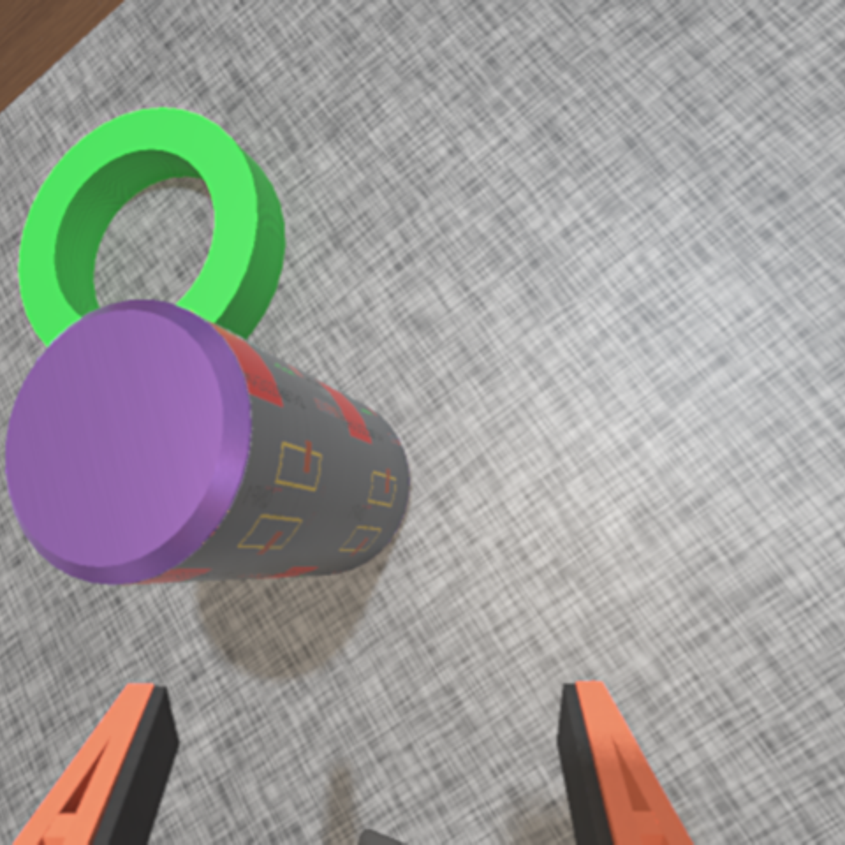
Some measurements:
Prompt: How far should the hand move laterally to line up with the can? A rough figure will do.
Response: left by 38 millimeters

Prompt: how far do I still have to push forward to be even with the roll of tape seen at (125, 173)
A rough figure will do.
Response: 238 millimeters

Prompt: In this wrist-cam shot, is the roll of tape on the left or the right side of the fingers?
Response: left

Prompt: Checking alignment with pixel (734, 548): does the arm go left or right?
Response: right

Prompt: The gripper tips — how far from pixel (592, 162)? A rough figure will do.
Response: 214 millimeters

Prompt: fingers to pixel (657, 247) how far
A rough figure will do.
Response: 193 millimeters

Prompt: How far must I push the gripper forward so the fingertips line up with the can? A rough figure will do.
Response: 43 millimeters

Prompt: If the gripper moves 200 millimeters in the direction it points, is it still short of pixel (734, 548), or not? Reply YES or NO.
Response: NO

